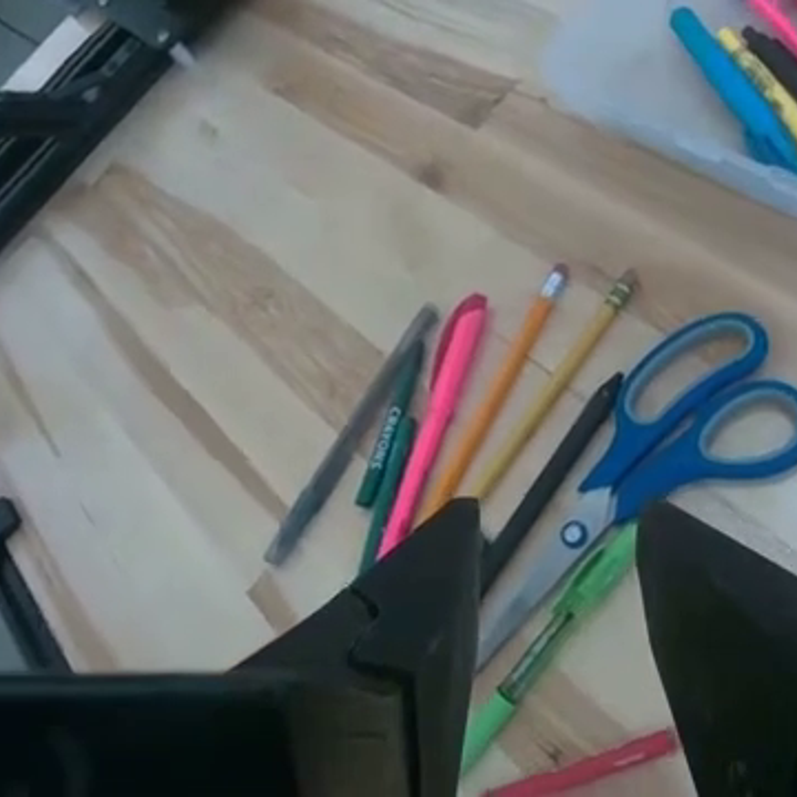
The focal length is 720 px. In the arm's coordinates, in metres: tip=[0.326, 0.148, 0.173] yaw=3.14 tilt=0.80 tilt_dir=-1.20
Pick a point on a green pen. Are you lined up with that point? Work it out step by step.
Green pen: pixel (605, 567)
Spot straight below the gripper: (690, 621)
Offset right in the picture ≈ -0.031 m
Offset up in the picture ≈ 0.021 m
Picture right, in the arm's axes = (cos(yaw), sin(yaw)) = (cos(3.14), sin(3.14)) = (-1.000, 0.002)
Picture up, in the arm's axes = (-sin(yaw), cos(yaw)) = (-0.002, -1.000)
Move = offset right × picture right + offset up × picture up = -0.031 × (-1.000, 0.002) + 0.021 × (-0.002, -1.000) = (0.031, -0.021) m
Target = tip + move = (0.326, 0.148) + (0.031, -0.021) = (0.357, 0.127) m
Length of the move = √(0.031² + (-0.021)²) = 0.037 m
Lined up (within 0.02 m)? 0.037 ≥ 0.02, so no
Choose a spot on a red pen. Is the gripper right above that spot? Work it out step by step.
Red pen: pixel (654, 744)
Spot straight below the gripper: (690, 621)
Offset right in the picture ≈ -0.016 m
Offset up in the picture ≈ -0.044 m
Picture right, in the arm's axes = (cos(yaw), sin(yaw)) = (cos(3.14), sin(3.14)) = (-1.000, 0.002)
Picture up, in the arm's axes = (-sin(yaw), cos(yaw)) = (-0.002, -1.000)
Move = offset right × picture right + offset up × picture up = -0.016 × (-1.000, 0.002) + (-0.044) × (-0.002, -1.000) = (0.016, 0.044) m
Target = tip + move = (0.326, 0.148) + (0.016, 0.044) = (0.342, 0.192) m
Length of the move = √(0.016² + 0.044²) = 0.047 m
Lined up (within 0.02 m)? 0.047 ≥ 0.02, so no
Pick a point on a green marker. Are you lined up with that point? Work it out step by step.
Green marker: pixel (404, 395)
Spot straight below the gripper: (690, 621)
Offset right in the picture ≈ -0.128 m
Offset up in the picture ≈ 0.112 m
Picture right, in the arm's axes = (cos(yaw), sin(yaw)) = (cos(3.14), sin(3.14)) = (-1.000, 0.002)
Picture up, in the arm's axes = (-sin(yaw), cos(yaw)) = (-0.002, -1.000)
Move = offset right × picture right + offset up × picture up = -0.128 × (-1.000, 0.002) + 0.112 × (-0.002, -1.000) = (0.128, -0.112) m
Target = tip + move = (0.326, 0.148) + (0.128, -0.112) = (0.454, 0.036) m
Length of the move = √(0.128² + (-0.112)²) = 0.170 m
Lined up (within 0.02 m)? 0.170 ≥ 0.02, so no
